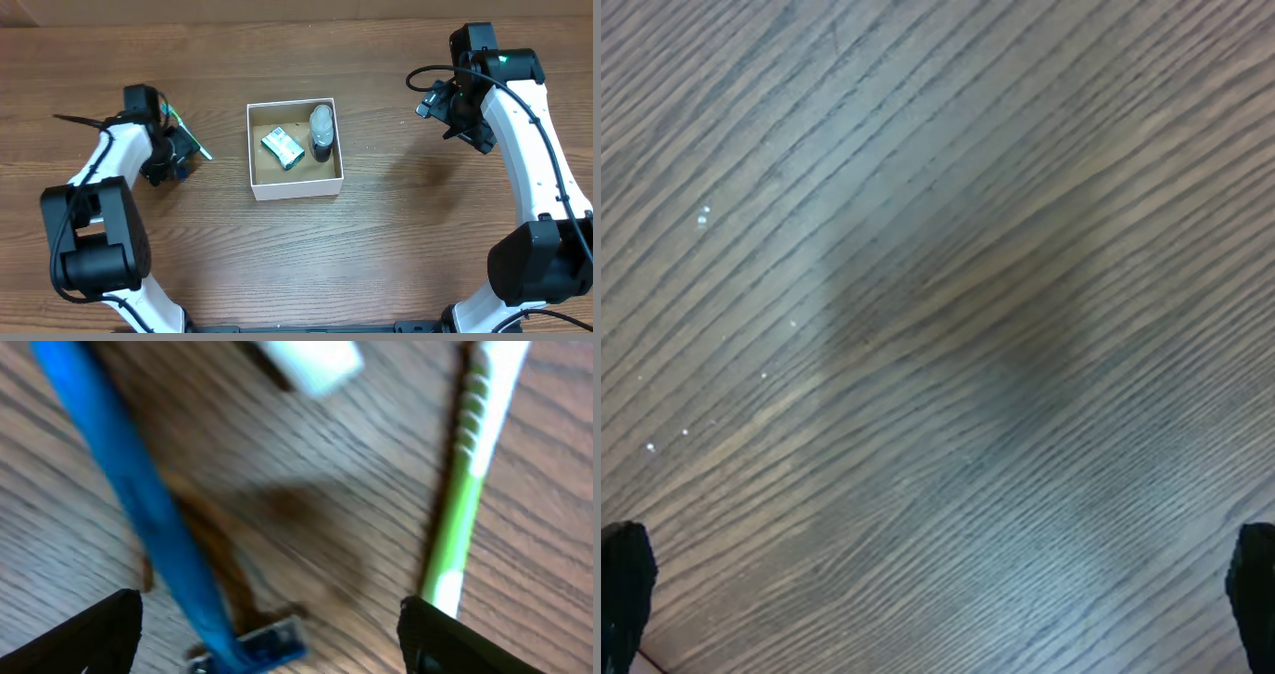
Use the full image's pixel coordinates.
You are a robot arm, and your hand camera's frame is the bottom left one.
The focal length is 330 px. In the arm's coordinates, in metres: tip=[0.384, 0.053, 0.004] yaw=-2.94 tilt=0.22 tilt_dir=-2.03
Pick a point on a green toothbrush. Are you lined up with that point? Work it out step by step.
Green toothbrush: pixel (461, 482)
Spot straight below the gripper: (259, 578)
Offset right in the image: about 0.064 m
Offset up in the image: about 0.034 m
Image right, in the arm's axes = (cos(yaw), sin(yaw)) = (cos(-2.94), sin(-2.94)) = (-0.980, -0.200)
Image up, in the arm's axes = (-sin(yaw), cos(yaw)) = (0.200, -0.980)
Move = offset right * image right + offset up * image up = 0.064 * (-0.980, -0.200) + 0.034 * (0.200, -0.980) = (-0.056, -0.046) m
New position = tip + move = (0.384, 0.053) + (-0.056, -0.046) = (0.328, 0.007) m
Distance to move = sqrt((-0.056)^2 + (-0.046)^2) = 0.072 m
Lined up (within 0.02 m)? 0.072 >= 0.02, so no
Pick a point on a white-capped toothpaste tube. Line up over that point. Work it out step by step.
White-capped toothpaste tube: pixel (297, 345)
Spot straight below the gripper: (259, 578)
Offset right in the image: about 0.007 m
Offset up in the image: about 0.071 m
Image right, in the arm's axes = (cos(yaw), sin(yaw)) = (cos(-2.94), sin(-2.94)) = (-0.980, -0.200)
Image up, in the arm's axes = (-sin(yaw), cos(yaw)) = (0.200, -0.980)
Move = offset right * image right + offset up * image up = 0.007 * (-0.980, -0.200) + 0.071 * (0.200, -0.980) = (0.007, -0.071) m
New position = tip + move = (0.384, 0.053) + (0.007, -0.071) = (0.391, -0.018) m
Distance to move = sqrt(0.007^2 + (-0.071)^2) = 0.071 m
Lined up to begin with (within 0.02 m)? 0.071 >= 0.02, so no
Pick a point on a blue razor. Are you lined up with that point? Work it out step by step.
Blue razor: pixel (136, 501)
Spot straight below the gripper: (259, 578)
Offset right in the image: about -0.034 m
Offset up in the image: about 0.032 m
Image right, in the arm's axes = (cos(yaw), sin(yaw)) = (cos(-2.94), sin(-2.94)) = (-0.980, -0.200)
Image up, in the arm's axes = (-sin(yaw), cos(yaw)) = (0.200, -0.980)
Move = offset right * image right + offset up * image up = -0.034 * (-0.980, -0.200) + 0.032 * (0.200, -0.980) = (0.040, -0.025) m
New position = tip + move = (0.384, 0.053) + (0.040, -0.025) = (0.424, 0.028) m
Distance to move = sqrt(0.040^2 + (-0.025)^2) = 0.047 m
Lined up (within 0.02 m)? 0.047 >= 0.02, so no
